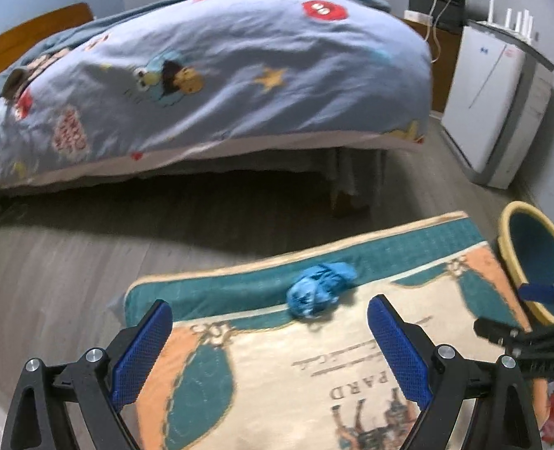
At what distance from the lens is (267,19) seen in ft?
1.082

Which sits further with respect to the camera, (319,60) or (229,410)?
(319,60)

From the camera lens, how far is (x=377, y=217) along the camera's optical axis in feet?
2.156

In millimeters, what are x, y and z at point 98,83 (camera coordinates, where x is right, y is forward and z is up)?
(-395, 396, 321)

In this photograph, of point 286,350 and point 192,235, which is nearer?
point 286,350

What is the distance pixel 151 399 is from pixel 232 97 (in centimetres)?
45.3

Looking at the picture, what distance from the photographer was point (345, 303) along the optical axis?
26.9 centimetres

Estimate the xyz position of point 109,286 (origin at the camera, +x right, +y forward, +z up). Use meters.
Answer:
(-0.427, 0.534, -0.155)

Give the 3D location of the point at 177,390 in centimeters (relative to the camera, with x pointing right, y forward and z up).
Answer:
(-10.2, 20.7, -17.0)

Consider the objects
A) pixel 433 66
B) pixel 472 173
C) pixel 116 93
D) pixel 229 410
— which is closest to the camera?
pixel 229 410

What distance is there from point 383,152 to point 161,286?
0.496 meters

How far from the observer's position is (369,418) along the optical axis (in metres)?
0.187

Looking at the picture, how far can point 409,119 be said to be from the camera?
33.8 cm

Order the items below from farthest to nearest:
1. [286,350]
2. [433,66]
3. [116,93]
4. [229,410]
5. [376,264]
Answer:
[433,66] → [116,93] → [376,264] → [286,350] → [229,410]

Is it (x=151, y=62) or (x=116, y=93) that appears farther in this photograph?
(x=116, y=93)

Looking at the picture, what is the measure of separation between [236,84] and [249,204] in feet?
1.187

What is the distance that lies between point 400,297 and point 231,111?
387 mm

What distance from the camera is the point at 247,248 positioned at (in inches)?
23.77

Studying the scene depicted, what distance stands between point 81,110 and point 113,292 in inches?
18.15

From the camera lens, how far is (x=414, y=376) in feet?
0.212

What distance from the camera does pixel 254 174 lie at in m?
0.778

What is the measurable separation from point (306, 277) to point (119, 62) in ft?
1.802

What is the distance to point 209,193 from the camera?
2.392 ft
